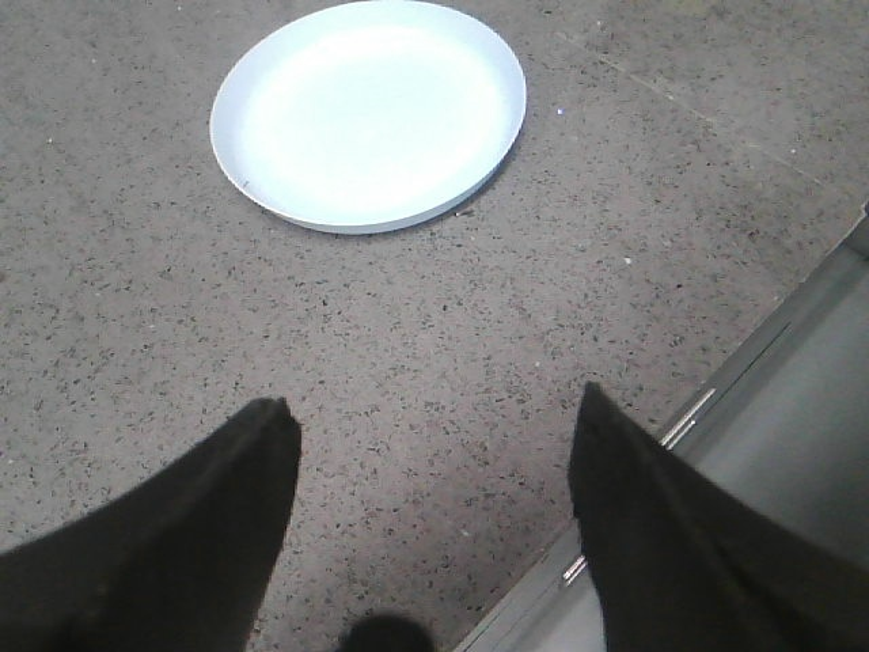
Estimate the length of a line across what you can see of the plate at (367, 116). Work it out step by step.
Real span ≈ 18.1 cm
Edges: (211, 116), (523, 116)
Apparent span = 523 - 211 = 312 px
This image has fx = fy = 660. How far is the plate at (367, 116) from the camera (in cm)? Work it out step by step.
Distance from the camera = focal length * real span / apparent span = 660 * 18.1 / 312 = 38.3 cm
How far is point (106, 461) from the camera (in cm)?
30.5
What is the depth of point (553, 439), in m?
0.291
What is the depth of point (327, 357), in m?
0.323
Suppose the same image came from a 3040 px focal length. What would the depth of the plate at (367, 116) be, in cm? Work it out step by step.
Distance from the camera = focal length * real span / apparent span = 3040 * 18.1 / 312 = 176.4 cm
